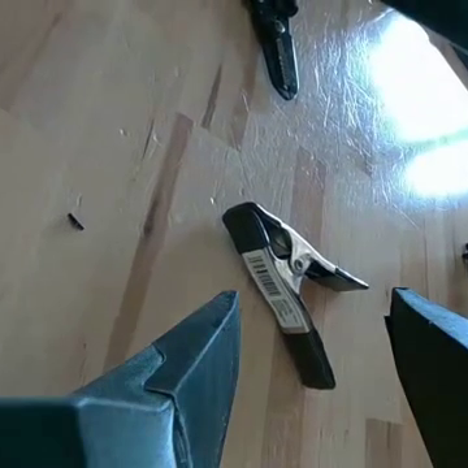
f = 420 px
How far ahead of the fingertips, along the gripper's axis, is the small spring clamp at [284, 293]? Looking down the gripper's axis, the fingertips are behind the small spring clamp at [284, 293] by 9.3 cm.
